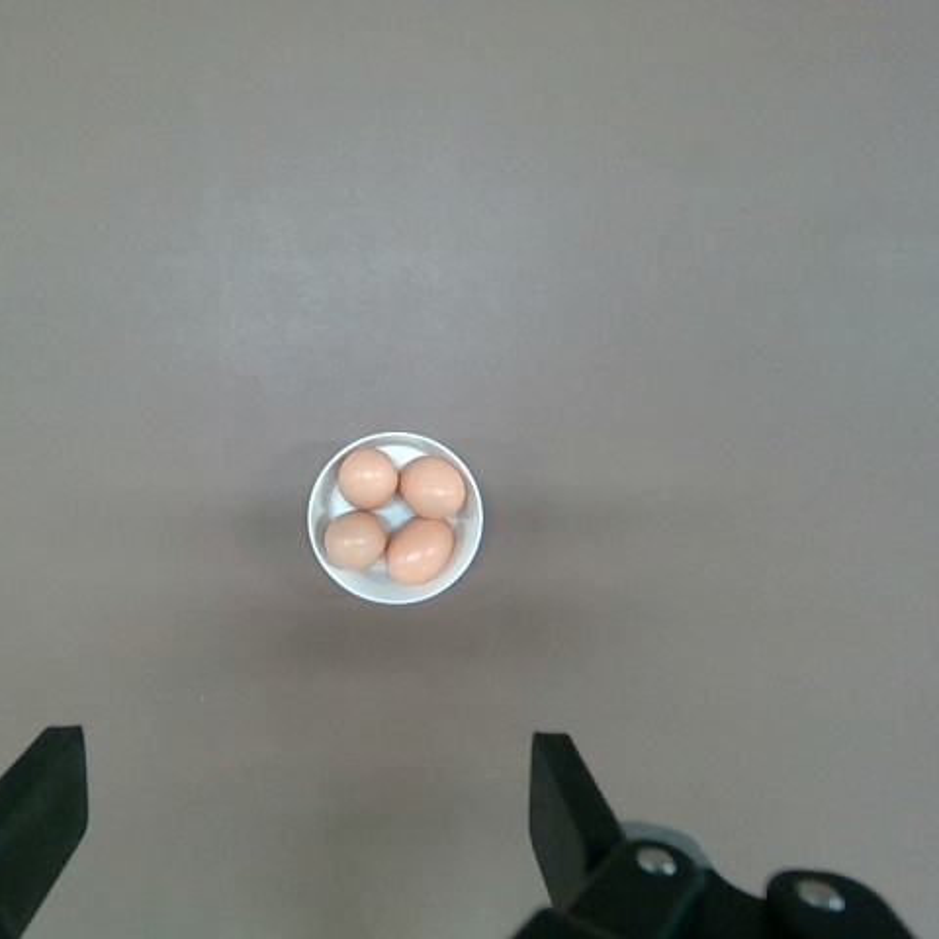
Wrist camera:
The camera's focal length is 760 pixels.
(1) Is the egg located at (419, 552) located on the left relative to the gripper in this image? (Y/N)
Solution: N
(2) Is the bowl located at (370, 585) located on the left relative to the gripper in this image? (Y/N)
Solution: N
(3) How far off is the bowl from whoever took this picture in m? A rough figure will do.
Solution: 0.54
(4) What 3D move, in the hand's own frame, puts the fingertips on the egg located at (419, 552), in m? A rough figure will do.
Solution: right 0.05, down 0.04 and forward 0.36
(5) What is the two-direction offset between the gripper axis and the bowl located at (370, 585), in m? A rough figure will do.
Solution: right 0.02 and down 0.06
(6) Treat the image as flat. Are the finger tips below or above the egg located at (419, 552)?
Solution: below
